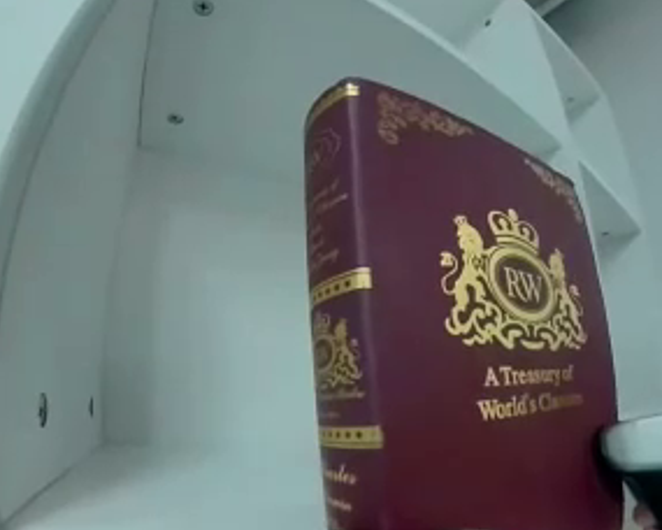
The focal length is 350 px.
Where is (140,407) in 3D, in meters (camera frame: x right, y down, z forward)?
(-0.178, 0.120, 0.288)

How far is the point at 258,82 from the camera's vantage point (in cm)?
30.4

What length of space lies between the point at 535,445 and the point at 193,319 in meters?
0.32

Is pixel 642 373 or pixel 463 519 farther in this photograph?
pixel 642 373

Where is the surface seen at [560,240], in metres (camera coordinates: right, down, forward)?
(0.104, -0.016, 0.143)

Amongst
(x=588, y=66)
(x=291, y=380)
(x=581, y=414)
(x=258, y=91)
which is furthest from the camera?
(x=588, y=66)

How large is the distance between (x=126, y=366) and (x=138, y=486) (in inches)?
7.16

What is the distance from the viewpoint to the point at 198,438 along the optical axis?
0.30 m

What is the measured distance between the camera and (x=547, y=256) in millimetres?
135

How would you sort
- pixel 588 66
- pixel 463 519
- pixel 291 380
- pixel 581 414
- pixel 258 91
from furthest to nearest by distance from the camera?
pixel 588 66 > pixel 291 380 > pixel 258 91 > pixel 581 414 > pixel 463 519

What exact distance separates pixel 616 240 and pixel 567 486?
1.826 feet

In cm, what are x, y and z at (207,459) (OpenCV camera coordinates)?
(-9.9, 14.2, 23.7)

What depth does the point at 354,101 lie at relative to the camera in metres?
0.13

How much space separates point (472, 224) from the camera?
125 mm

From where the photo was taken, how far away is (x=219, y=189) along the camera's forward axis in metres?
0.40

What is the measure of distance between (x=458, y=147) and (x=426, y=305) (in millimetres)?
69

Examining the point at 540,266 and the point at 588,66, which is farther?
the point at 588,66

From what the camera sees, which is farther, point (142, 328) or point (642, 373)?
point (642, 373)

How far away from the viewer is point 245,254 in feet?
1.27

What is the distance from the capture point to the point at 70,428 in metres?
0.17

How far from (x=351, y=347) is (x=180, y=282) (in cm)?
28.5

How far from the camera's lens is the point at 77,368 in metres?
0.19

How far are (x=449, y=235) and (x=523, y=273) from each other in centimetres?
3.7
